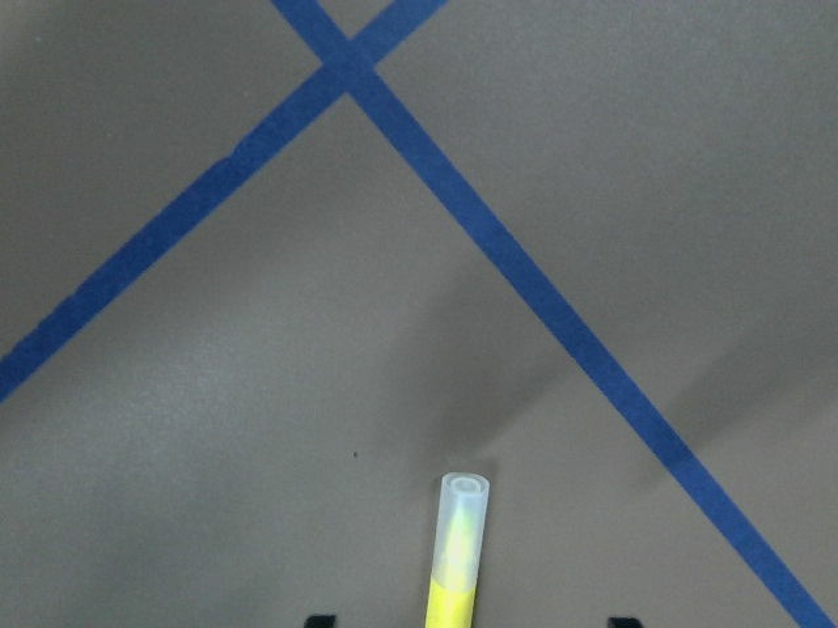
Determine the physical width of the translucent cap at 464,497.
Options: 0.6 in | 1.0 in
0.6 in
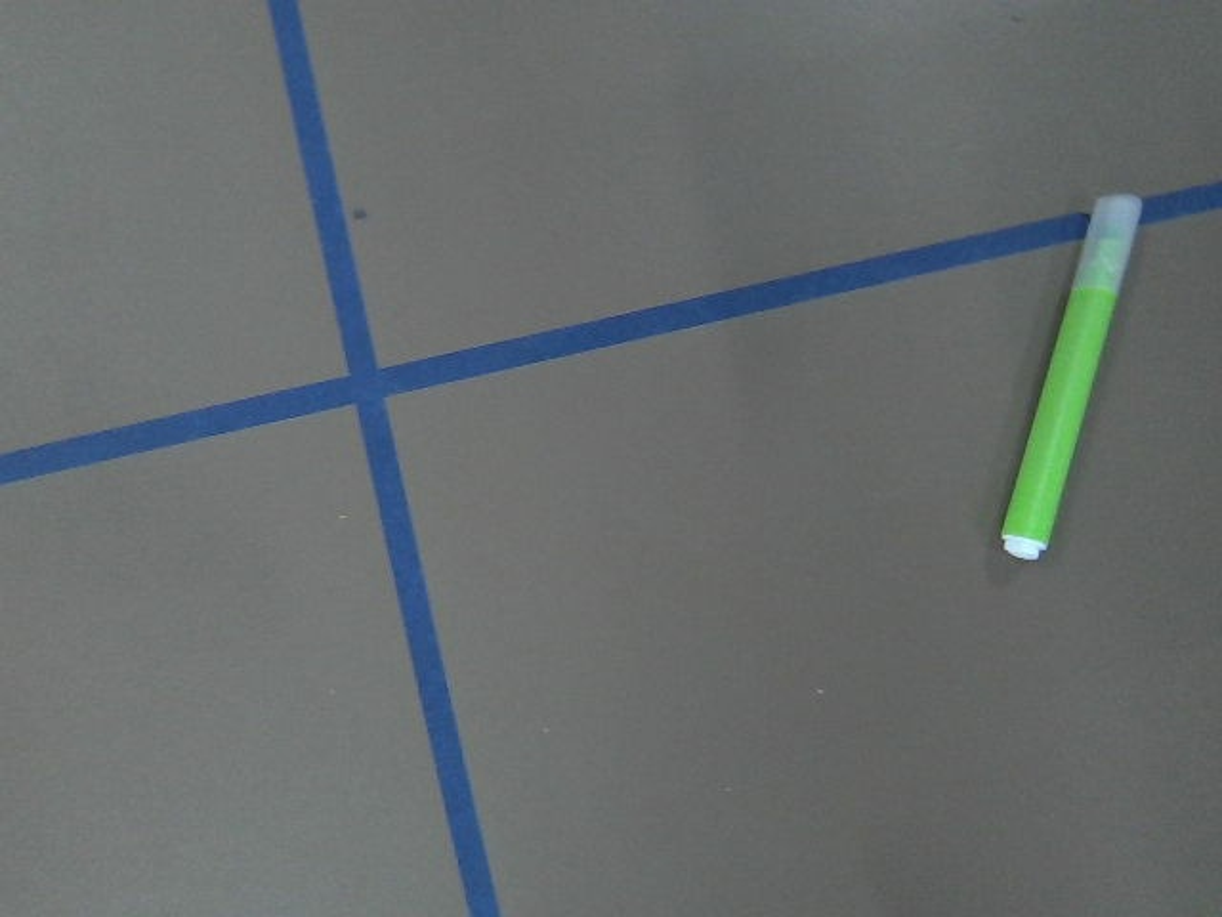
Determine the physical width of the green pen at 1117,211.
0.6 in
